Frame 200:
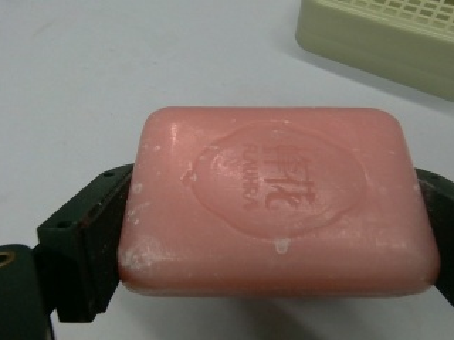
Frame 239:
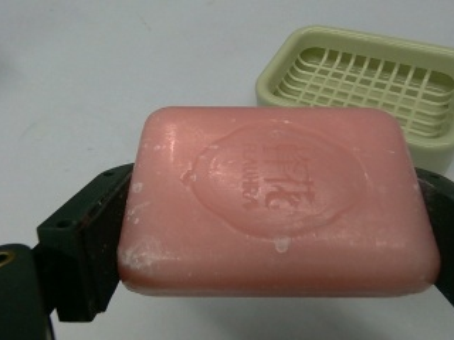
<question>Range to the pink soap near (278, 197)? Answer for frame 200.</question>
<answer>about 7.3 centimeters</answer>
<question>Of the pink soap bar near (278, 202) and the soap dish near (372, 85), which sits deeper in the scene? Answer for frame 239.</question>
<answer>the soap dish</answer>
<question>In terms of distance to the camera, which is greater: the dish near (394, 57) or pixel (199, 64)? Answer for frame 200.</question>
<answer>pixel (199, 64)</answer>
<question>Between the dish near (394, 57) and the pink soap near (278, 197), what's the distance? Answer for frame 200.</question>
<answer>about 14.5 centimeters</answer>
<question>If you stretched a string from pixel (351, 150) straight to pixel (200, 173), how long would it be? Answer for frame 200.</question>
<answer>about 3.9 centimeters</answer>
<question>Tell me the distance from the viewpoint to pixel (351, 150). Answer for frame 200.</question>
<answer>about 7.9 centimeters</answer>
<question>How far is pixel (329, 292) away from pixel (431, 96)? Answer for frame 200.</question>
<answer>about 15.7 centimeters</answer>
